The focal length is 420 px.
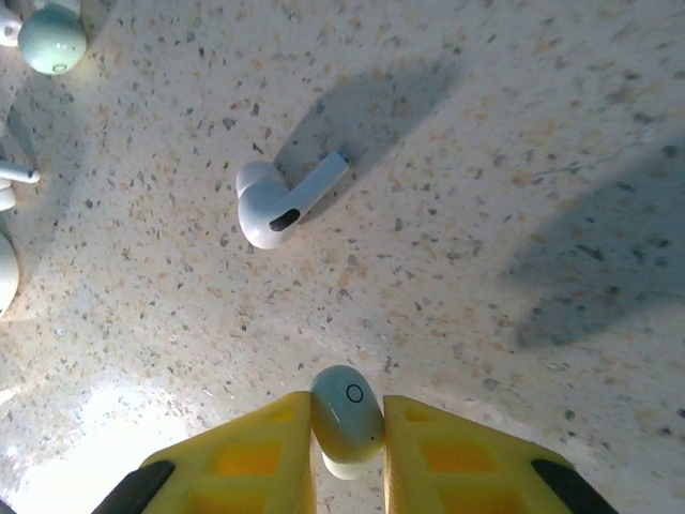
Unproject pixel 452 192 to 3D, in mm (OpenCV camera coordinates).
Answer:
(25, -16, 96)

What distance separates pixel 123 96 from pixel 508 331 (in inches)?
5.28

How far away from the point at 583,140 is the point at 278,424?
81mm

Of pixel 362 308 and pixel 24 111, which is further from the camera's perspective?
pixel 24 111

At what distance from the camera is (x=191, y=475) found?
60mm

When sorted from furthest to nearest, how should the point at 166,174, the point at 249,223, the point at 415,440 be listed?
the point at 166,174 > the point at 249,223 > the point at 415,440

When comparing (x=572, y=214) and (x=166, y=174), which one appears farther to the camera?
(x=166, y=174)

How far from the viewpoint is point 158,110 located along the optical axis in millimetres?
128

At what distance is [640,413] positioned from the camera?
0.289 feet

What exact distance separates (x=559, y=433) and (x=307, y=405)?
0.059m

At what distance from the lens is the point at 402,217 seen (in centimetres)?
10.2

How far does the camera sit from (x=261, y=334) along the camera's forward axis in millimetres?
128

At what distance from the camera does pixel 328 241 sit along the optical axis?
0.112 m

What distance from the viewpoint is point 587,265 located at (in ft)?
0.285

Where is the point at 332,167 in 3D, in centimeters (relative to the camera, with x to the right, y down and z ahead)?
(-0.3, -2.2, 10.1)

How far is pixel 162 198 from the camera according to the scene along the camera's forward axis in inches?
5.32

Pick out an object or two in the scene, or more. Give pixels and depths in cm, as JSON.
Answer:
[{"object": "small mint earbud", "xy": [345, 404], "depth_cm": 8.9}, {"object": "white earbud", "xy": [280, 203], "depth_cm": 10.0}]

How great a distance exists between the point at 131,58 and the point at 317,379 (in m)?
0.113
